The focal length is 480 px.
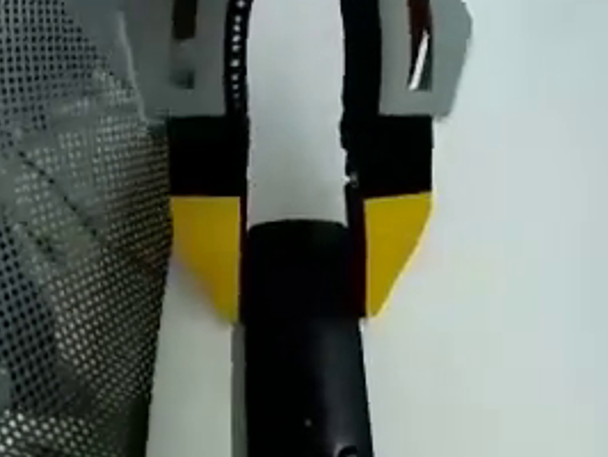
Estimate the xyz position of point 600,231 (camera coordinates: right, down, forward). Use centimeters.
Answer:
(13.6, -0.3, 19.3)

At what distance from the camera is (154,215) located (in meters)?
0.199

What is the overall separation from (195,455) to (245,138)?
0.100 m

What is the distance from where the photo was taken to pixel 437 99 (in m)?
0.129

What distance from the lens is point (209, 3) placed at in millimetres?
113

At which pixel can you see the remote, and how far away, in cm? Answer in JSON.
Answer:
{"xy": [309, 387], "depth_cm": 14.0}

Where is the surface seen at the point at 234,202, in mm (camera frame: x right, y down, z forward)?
(-20, -8, 137)

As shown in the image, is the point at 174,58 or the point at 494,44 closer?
the point at 174,58

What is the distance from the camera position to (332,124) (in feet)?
0.747

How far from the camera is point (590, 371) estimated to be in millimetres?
155

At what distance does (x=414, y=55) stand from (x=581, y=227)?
12.8 cm

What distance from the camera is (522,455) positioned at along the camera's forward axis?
0.138 metres

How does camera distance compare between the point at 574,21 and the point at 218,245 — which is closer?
the point at 218,245

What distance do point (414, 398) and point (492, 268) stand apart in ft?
0.210

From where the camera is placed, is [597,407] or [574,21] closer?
[597,407]

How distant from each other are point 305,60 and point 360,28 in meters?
0.139

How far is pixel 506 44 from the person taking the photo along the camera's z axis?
0.918ft

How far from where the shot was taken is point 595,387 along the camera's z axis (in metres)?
0.151
